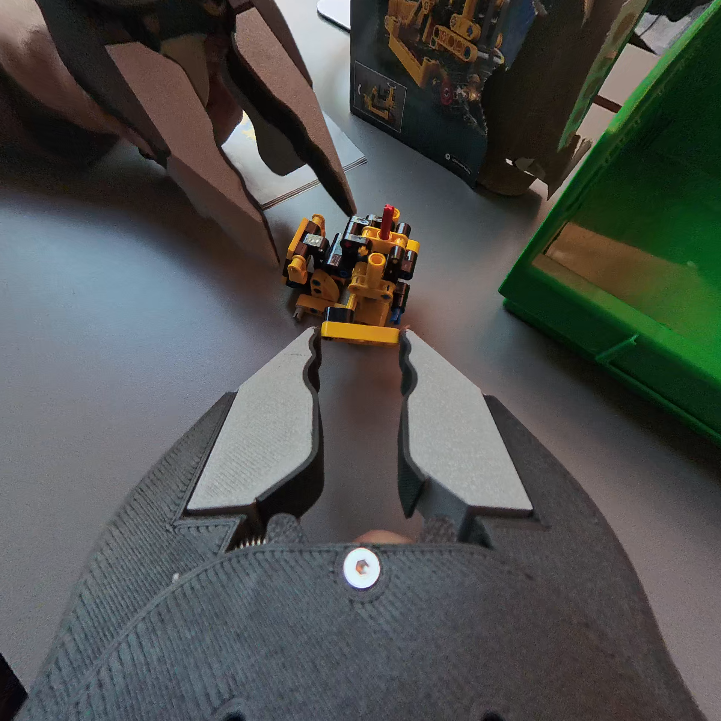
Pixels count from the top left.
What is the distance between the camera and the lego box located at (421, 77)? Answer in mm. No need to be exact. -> 219 millimeters
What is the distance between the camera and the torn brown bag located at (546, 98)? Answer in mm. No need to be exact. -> 195 millimeters
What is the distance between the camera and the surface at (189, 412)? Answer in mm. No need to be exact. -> 159 millimeters
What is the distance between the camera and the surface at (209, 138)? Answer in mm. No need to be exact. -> 138 millimeters
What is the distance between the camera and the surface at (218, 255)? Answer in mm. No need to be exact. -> 202 millimeters
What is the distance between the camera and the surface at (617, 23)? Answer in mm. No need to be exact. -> 144 millimeters
